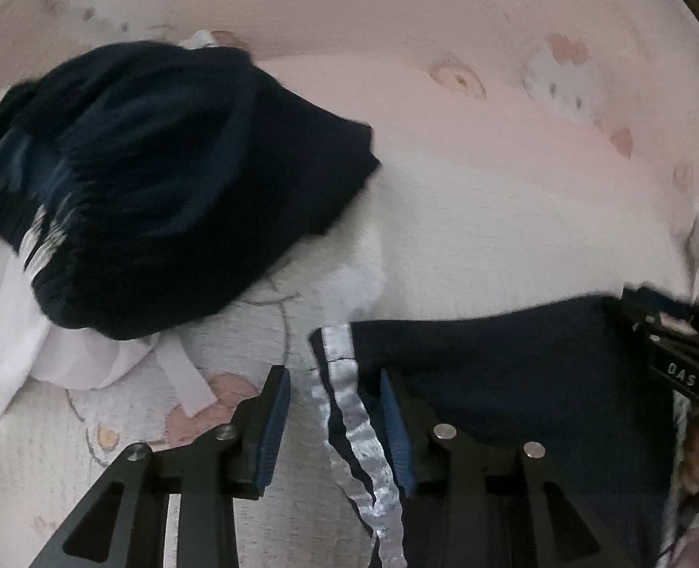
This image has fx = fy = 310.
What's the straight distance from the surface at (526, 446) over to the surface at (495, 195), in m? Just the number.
0.196
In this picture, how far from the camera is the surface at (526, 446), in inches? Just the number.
2.6
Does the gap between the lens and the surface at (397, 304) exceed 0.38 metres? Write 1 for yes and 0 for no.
0
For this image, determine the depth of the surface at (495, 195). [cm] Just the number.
21.3
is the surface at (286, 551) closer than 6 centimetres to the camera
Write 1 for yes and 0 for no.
0
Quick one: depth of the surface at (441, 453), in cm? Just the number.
6.9
